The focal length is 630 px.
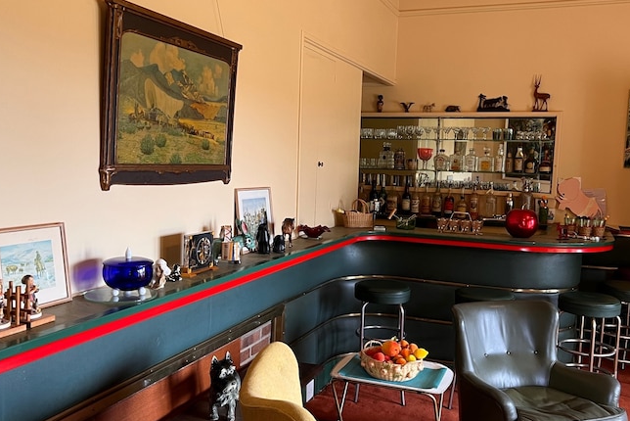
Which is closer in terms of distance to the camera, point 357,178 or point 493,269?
point 493,269

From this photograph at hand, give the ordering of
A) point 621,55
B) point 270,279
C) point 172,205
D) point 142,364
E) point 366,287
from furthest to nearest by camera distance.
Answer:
1. point 621,55
2. point 366,287
3. point 270,279
4. point 172,205
5. point 142,364

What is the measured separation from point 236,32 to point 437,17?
12.1ft

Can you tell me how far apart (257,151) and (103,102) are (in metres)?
1.51

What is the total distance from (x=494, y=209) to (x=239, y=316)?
3868 millimetres

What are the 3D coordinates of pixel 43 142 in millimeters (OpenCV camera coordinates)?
(-1018, -255, 2358)

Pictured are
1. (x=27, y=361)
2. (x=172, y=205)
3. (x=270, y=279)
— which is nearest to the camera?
(x=27, y=361)

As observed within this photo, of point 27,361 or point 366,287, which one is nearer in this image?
point 27,361

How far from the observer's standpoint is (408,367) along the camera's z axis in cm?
323

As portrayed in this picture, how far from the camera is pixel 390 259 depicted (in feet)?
17.3

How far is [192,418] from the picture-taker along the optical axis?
283cm

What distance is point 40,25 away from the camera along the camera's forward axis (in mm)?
2307

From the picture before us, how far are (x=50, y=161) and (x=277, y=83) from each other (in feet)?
6.85

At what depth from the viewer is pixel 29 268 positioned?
2283 mm

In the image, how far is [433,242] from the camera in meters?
5.12

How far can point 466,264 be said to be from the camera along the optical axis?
5.08 m

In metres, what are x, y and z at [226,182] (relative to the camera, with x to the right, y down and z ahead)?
(-0.51, -0.16, 3.65)

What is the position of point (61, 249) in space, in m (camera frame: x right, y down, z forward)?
(-0.98, 0.15, 2.42)

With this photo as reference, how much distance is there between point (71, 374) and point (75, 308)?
25 centimetres

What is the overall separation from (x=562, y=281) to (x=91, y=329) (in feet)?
13.0

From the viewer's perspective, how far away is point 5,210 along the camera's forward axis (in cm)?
221

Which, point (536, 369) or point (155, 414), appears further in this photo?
point (536, 369)

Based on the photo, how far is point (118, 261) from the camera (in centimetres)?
256
